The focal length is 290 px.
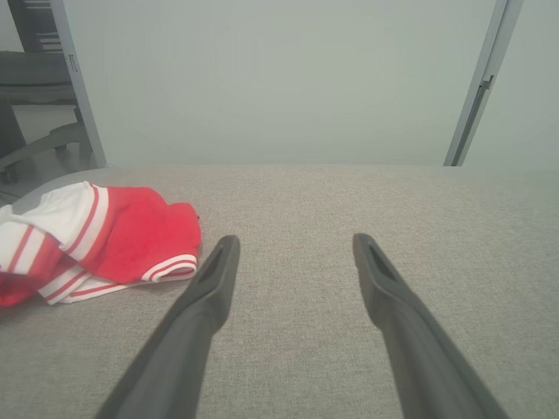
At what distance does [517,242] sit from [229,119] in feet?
2.019

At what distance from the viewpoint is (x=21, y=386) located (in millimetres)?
183

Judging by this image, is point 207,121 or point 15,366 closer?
point 15,366

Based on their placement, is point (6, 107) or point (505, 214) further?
point (6, 107)

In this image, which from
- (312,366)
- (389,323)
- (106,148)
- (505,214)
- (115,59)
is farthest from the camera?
(106,148)

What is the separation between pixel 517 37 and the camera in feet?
1.988

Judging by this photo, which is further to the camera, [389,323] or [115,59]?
[115,59]

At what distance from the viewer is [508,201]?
371 mm

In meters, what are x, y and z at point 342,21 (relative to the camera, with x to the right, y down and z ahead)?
(0.133, -0.405, 0.595)

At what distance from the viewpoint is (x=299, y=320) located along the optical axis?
21.9 centimetres

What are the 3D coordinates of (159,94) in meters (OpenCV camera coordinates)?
(-0.276, -0.264, 0.669)

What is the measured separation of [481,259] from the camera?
0.269 metres

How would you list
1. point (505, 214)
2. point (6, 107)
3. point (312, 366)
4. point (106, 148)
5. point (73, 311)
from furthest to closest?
point (6, 107) → point (106, 148) → point (505, 214) → point (73, 311) → point (312, 366)

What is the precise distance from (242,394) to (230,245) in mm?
134

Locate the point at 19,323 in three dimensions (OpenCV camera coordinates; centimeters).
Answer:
(-19.4, 8.5, 22.0)

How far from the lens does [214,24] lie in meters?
0.595

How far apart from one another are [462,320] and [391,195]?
0.634 feet

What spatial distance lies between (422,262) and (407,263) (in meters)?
0.015

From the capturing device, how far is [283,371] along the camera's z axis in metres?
0.190

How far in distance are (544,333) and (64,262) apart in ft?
1.237

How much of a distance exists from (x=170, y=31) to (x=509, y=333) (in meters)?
0.736

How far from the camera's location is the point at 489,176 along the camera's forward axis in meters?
0.451

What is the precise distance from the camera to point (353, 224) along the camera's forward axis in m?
0.315
